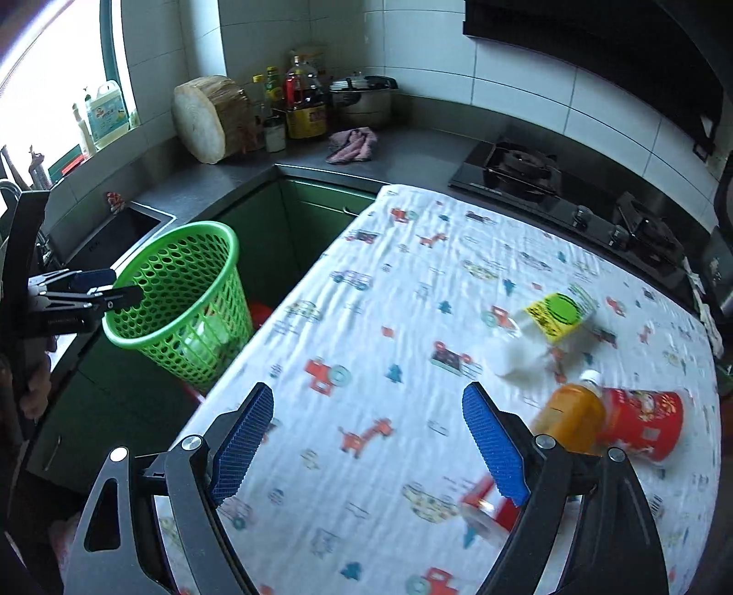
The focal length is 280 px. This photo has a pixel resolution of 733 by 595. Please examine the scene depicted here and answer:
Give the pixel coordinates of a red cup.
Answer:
[642,426]

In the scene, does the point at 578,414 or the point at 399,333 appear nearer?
the point at 578,414

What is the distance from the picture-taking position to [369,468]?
21.0 centimetres

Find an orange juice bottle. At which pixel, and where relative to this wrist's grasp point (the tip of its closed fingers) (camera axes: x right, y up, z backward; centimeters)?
(573, 417), offset (16.1, -4.6, -3.5)

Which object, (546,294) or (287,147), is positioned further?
(287,147)

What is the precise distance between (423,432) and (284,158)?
2.405ft

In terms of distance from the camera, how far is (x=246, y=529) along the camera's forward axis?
0.17m

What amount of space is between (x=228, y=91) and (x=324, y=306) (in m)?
0.66

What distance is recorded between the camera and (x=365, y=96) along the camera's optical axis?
2.214 feet

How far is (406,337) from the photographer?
0.29 m

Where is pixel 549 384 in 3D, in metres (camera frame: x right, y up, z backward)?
(0.195, -0.077, -0.246)

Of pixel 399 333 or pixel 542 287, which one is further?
pixel 542 287

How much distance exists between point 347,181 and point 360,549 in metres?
0.64

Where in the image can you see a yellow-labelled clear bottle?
(545,325)

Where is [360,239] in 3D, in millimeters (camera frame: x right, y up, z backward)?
(-8, 104, -396)

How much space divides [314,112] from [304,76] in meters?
0.13

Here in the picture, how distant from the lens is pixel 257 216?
2.216ft

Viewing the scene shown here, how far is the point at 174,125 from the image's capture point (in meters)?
0.66

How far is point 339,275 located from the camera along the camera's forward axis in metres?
0.35

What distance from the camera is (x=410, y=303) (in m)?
0.32
